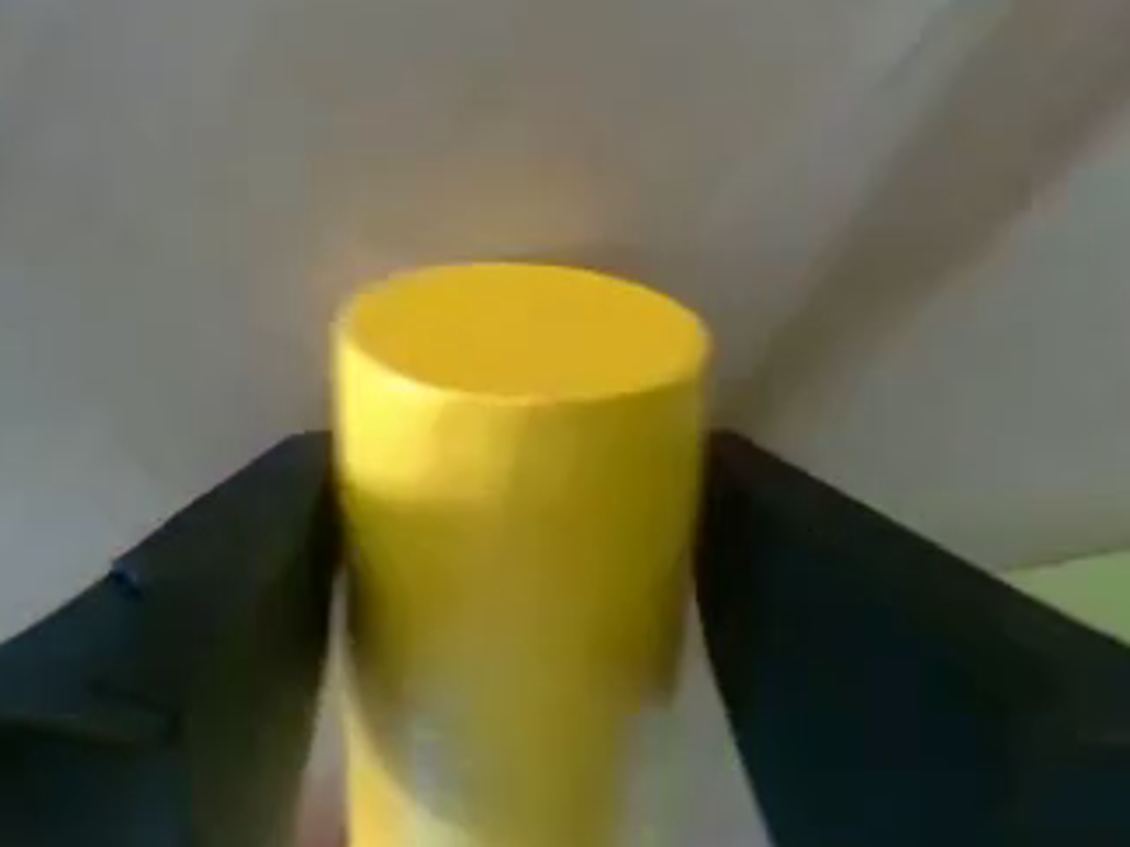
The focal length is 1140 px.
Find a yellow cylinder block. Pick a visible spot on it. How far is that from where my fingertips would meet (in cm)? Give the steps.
Where the fingertips would meet: at (530, 489), depth ~ 11.0 cm
Yellow cylinder block: at (512, 512), depth ~ 8.3 cm
Forward = object depth - fingertip depth = 8.3 - 11.0 = -2.7 cm
Right of the fingertips ~ -0.4 cm
Down from the fingertips ~ -0.3 cm
Distance = sqrt(forward**2 + right**2 + down**2) = sqrt((-2.7)**2 + (-0.4)**2 + (-0.3)**2) = 2.7 cm
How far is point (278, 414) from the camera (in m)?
0.109
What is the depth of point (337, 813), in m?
0.127
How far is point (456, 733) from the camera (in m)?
0.091
